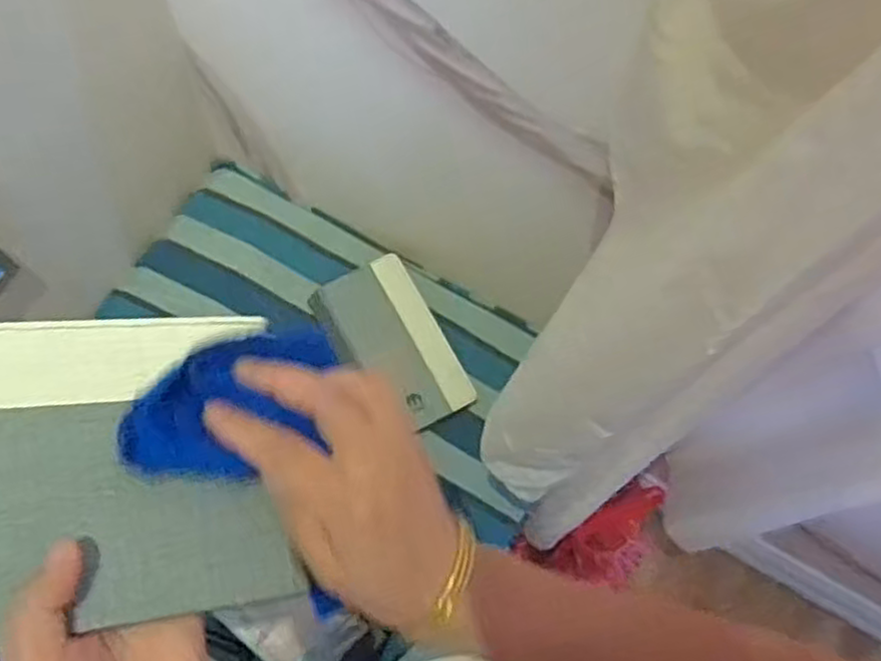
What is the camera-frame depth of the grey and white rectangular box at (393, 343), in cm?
95.7
